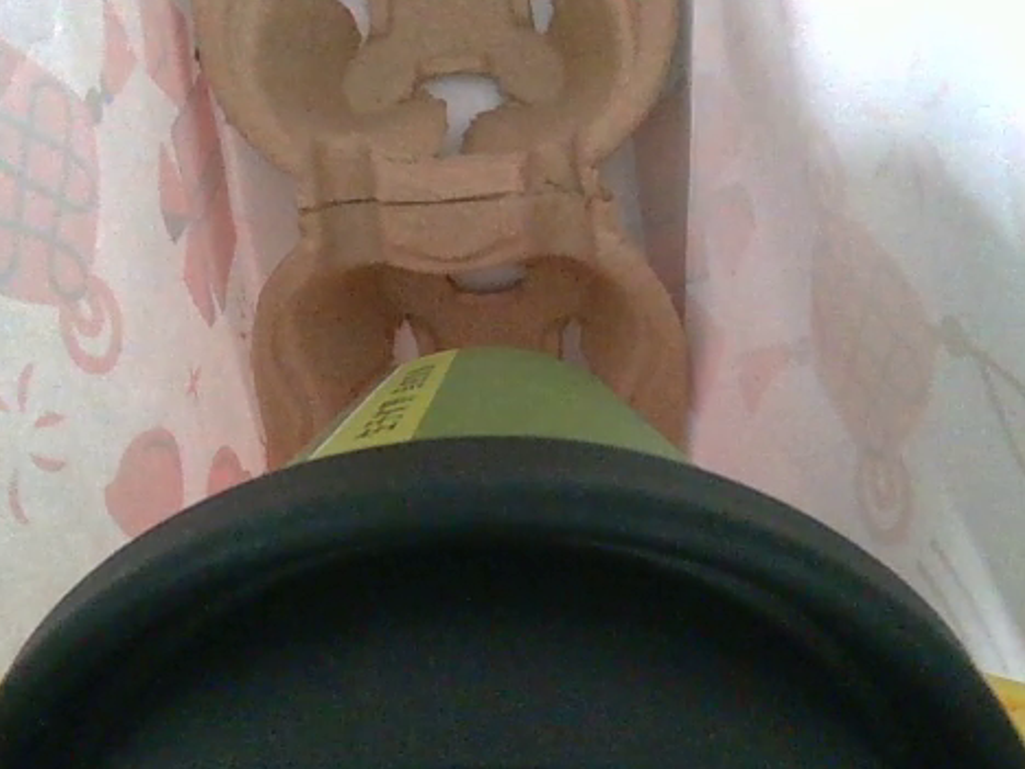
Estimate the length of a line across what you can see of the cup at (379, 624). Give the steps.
Real span ≈ 6.3 cm
Endpoints: (42, 624), (942, 624)
Apparent span = 942 - 42 = 900 px
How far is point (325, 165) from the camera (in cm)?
19.5
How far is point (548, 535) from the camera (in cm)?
5.6
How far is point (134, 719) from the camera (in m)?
0.06
